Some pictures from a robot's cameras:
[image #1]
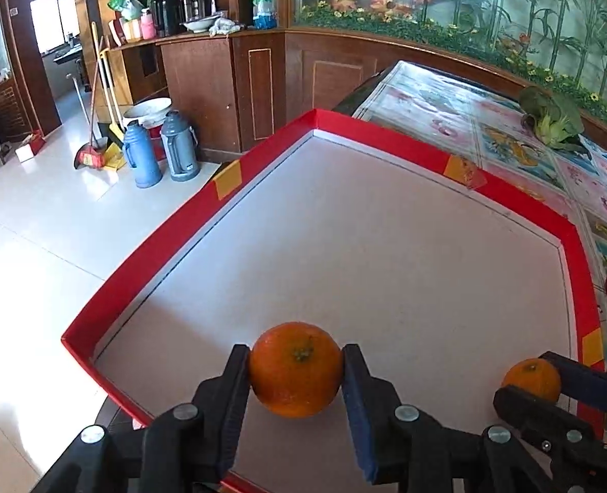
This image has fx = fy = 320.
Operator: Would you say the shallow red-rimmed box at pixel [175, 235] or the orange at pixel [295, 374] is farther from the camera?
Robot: the shallow red-rimmed box
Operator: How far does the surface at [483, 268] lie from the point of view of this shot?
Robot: approx. 18.5 centimetres
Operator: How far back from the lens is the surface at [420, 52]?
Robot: approx. 104.0 centimetres
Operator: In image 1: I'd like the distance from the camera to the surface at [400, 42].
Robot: approx. 105.2 centimetres
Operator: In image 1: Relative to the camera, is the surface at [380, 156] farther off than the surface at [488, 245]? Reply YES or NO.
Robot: YES
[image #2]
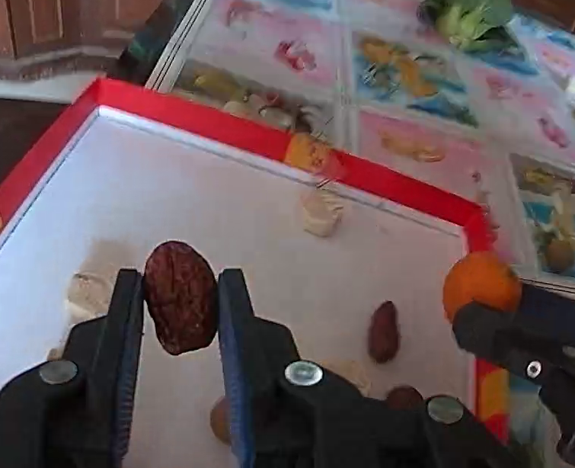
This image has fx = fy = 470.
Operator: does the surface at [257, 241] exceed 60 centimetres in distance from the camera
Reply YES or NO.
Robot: NO
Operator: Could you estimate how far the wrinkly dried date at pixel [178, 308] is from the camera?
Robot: approx. 11.2 centimetres
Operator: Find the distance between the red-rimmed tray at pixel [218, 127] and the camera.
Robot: approx. 27.1 centimetres
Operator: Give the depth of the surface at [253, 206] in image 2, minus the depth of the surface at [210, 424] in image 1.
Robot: 19.3 centimetres
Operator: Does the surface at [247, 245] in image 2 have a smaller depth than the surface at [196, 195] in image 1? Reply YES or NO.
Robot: NO
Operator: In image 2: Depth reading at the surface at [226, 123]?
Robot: approx. 26.9 centimetres
